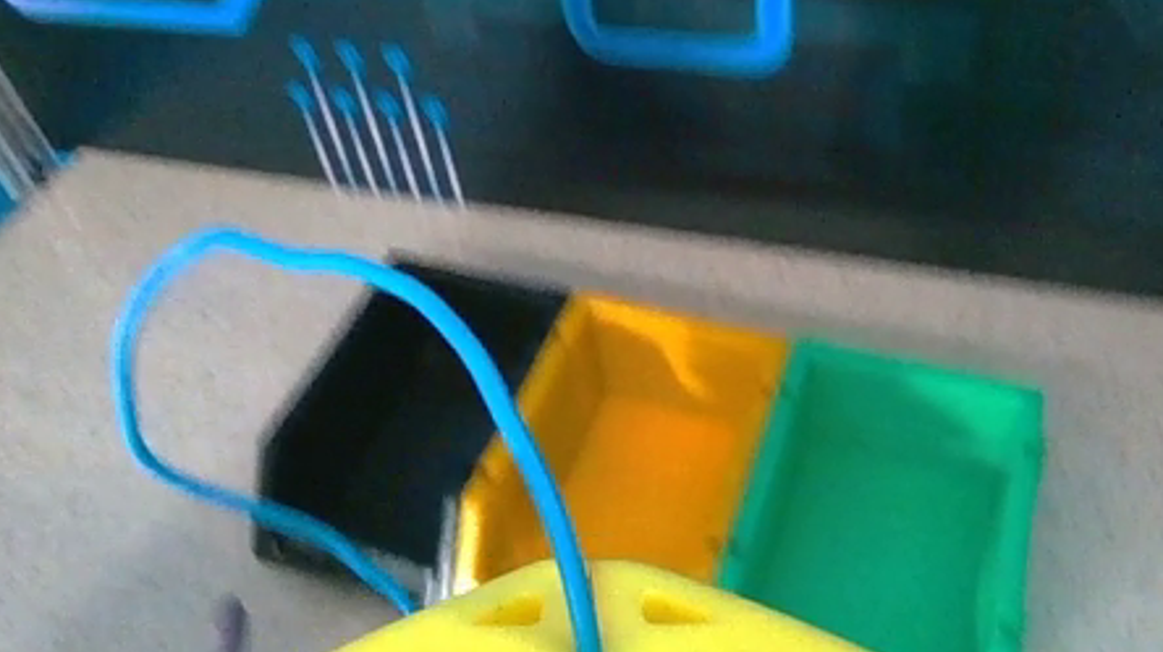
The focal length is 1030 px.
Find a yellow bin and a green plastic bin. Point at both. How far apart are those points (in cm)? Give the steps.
Yellow bin: at (643, 404), depth ≈ 59.9 cm
Green plastic bin: at (881, 530), depth ≈ 52.2 cm
Difference across the image ≈ 12.8 cm
Depth difference = 59.9 - 52.2 = 7.7 cm
Distance = √(difference across the image² + depth difference²) = √(12.8² + 7.7²) = 14.9 cm
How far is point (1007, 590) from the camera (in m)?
0.417
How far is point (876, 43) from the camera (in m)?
0.551
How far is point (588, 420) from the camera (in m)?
0.585
